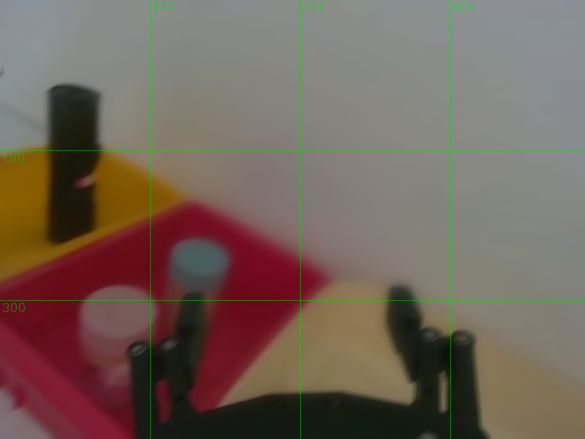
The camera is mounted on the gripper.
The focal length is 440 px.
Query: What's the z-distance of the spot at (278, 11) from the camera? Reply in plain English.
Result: Around 41.6 centimetres.
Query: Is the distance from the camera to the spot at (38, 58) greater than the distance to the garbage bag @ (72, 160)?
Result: Yes
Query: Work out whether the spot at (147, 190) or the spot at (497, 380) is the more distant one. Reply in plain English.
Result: Farther: the spot at (147, 190)
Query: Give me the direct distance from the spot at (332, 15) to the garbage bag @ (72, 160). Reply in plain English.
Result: Best guess: 27.9 centimetres.
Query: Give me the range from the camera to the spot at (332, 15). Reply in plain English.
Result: That's 39.2 centimetres.
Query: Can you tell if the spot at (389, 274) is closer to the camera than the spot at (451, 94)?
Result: No
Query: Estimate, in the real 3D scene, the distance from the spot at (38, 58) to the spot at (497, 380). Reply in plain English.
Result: Somewhere around 66.8 centimetres.
